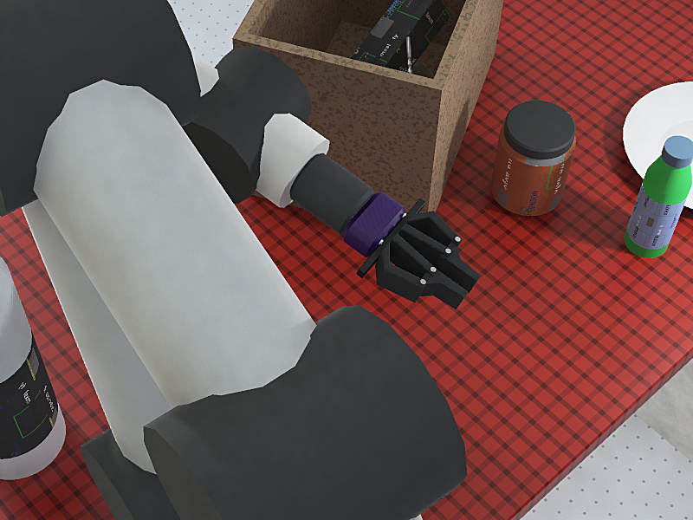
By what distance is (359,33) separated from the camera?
138.3 cm

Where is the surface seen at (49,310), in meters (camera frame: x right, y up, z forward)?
(-0.293, -0.050, 1.140)

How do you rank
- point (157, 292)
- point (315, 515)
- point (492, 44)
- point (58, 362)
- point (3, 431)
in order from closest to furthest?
1. point (315, 515)
2. point (157, 292)
3. point (3, 431)
4. point (58, 362)
5. point (492, 44)

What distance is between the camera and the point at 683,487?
6.661 ft

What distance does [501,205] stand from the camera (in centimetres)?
122.1

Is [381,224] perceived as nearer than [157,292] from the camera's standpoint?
No

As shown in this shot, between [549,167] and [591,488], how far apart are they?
1.027 meters

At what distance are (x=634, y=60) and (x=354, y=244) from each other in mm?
610

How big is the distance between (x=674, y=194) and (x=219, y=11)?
1.834 metres

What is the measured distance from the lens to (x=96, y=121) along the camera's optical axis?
57.4cm

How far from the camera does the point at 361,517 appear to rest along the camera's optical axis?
527 mm

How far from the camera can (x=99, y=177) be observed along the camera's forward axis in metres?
0.567

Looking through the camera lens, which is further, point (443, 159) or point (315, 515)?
point (443, 159)

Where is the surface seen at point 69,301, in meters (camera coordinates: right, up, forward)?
(-0.167, -0.025, 0.695)

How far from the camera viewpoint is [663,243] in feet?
3.860

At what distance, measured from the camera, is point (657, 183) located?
1.111m

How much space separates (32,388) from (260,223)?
1.116 ft
